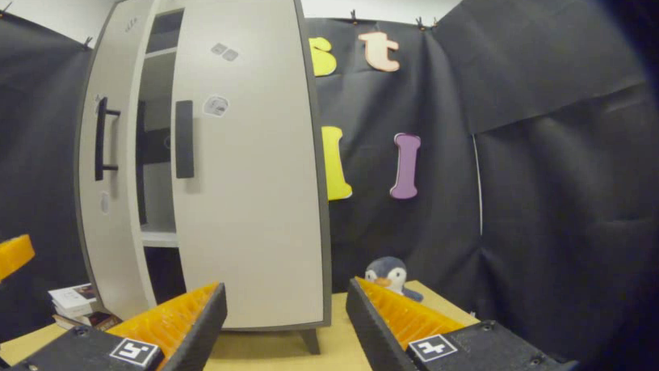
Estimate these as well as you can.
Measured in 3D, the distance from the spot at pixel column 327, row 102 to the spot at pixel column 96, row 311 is 108cm.
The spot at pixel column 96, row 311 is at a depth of 32cm.
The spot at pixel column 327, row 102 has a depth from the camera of 99cm.
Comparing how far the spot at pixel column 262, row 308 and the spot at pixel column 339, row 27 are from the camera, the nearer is the spot at pixel column 262, row 308.
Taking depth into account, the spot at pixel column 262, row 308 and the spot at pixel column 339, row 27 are 132cm apart.
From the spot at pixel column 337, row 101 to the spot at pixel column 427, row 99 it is 43cm.
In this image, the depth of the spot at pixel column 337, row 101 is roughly 100cm.
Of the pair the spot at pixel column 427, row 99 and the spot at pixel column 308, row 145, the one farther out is the spot at pixel column 427, row 99.
